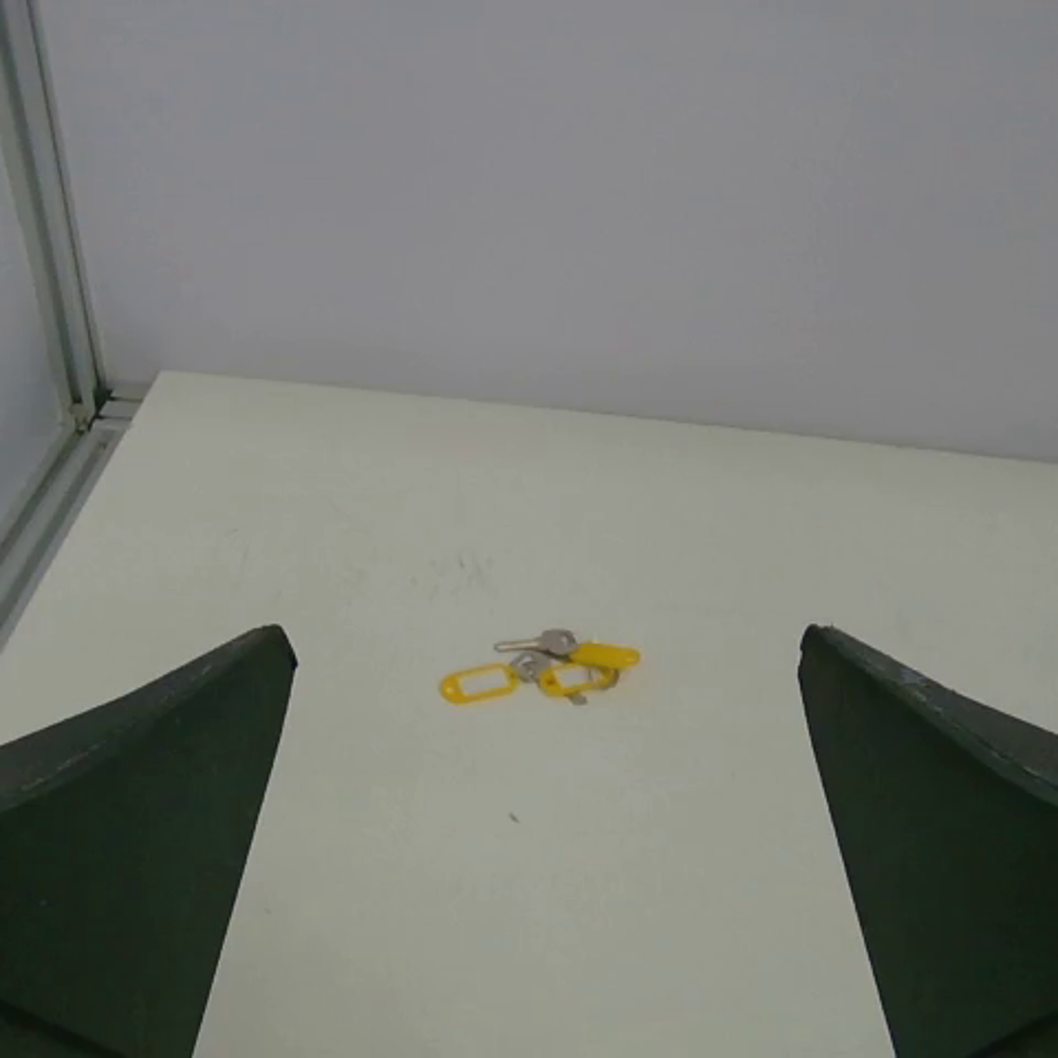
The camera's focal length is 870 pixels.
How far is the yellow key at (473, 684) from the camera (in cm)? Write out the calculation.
Physical span ≈ 4.6 cm
Opposite edges: (442, 692), (515, 676)
Apparent span = √((515 − 442)² + (692 − 676)²) = 75 px
Distance from the camera = focal length × physical span ÷ apparent span = 870 × 4.6 ÷ 75 = 53.4 cm
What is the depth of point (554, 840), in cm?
45.4
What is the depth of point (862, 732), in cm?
12.1
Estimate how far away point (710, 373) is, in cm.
78.3
